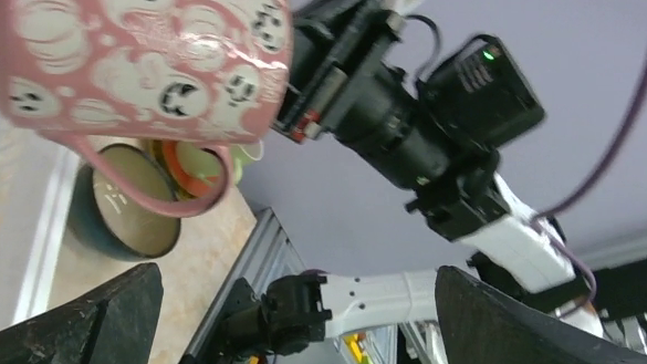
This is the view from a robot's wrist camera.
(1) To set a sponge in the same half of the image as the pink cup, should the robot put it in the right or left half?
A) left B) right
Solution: A)
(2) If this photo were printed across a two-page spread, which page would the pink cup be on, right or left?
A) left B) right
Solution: A)
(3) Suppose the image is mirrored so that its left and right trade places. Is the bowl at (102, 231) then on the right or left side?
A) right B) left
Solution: A)
